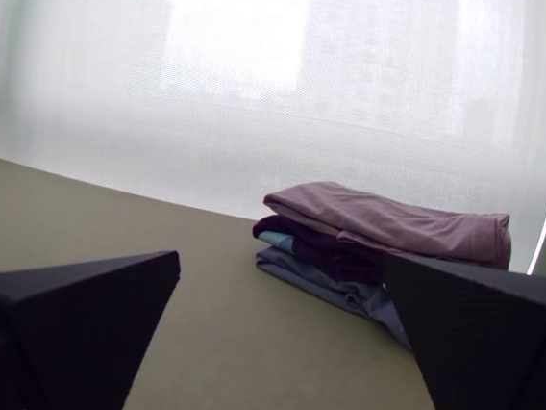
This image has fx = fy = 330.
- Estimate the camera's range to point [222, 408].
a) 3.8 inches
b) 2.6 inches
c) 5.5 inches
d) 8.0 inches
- d
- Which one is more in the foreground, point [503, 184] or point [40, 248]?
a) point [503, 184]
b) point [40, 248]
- b
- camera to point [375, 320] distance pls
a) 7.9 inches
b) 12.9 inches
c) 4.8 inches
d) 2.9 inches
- b
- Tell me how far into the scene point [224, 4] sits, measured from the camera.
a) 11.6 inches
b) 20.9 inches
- b
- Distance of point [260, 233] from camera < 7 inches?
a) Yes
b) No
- b
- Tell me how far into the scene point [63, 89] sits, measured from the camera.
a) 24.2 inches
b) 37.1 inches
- a
